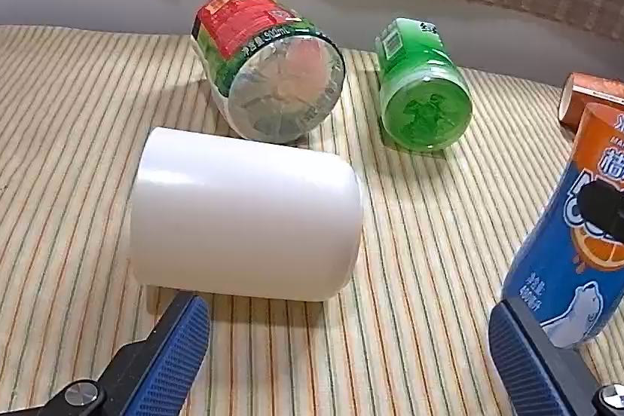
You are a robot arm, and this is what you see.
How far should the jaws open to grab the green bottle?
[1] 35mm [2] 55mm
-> [2]
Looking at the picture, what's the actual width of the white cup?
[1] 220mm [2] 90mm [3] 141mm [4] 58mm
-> [2]
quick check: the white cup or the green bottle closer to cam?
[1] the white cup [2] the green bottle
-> [1]
